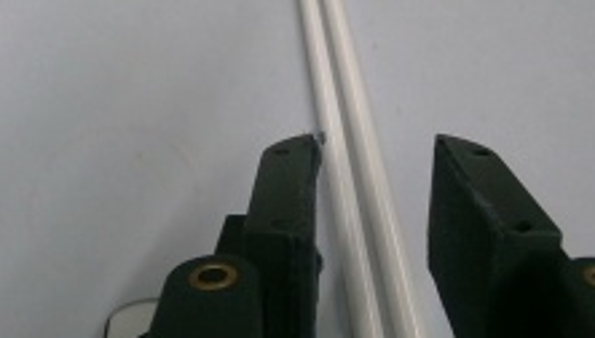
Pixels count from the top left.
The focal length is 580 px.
How far do you reckon pixel (x=202, y=240) is from the chopsticks located at (x=347, y=135) (inches)?
=> 1.9 inches
What's the range from the camera to pixel (x=229, y=36) (inches)?
=> 6.5 inches
Is it more than 10 inches from the camera to pixel (x=529, y=116)? Return a boolean.
=> False
Estimate the camera's range to the chopsticks located at (x=347, y=135). In inches, please.
=> 6.2 inches
